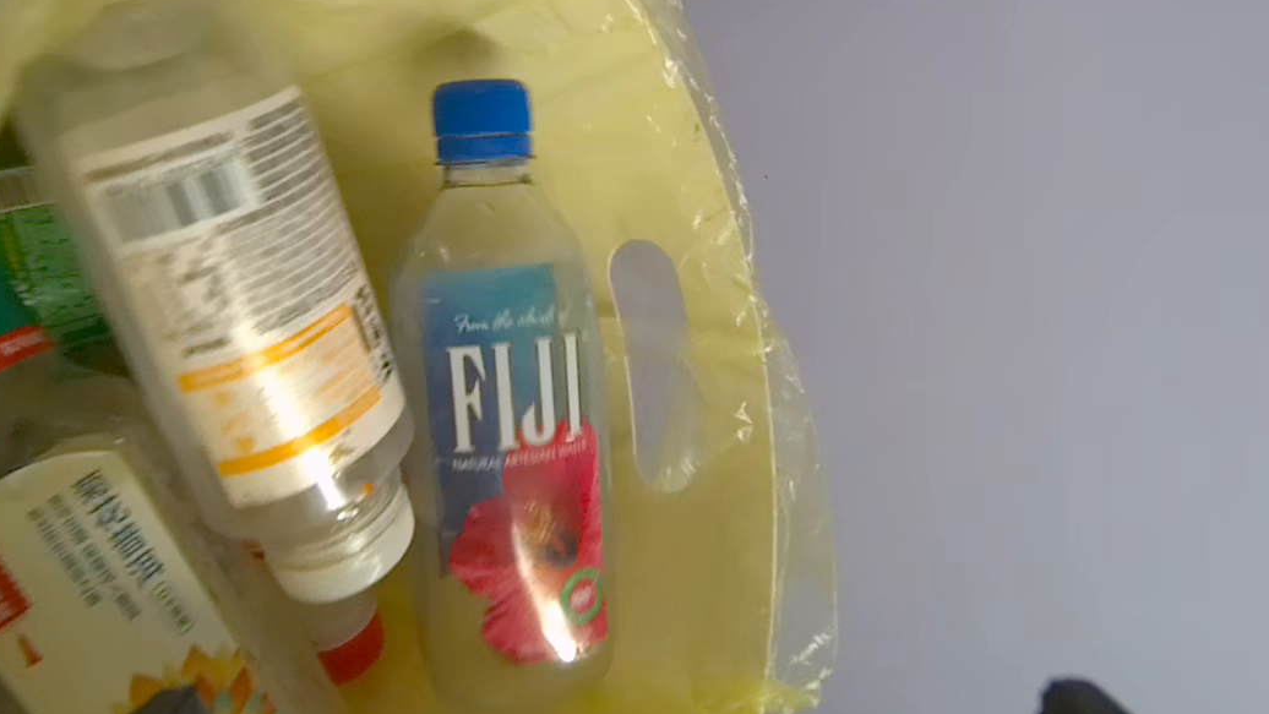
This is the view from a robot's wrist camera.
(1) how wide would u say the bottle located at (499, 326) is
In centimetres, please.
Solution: 5.2
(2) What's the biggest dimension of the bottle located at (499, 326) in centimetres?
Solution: 16.4
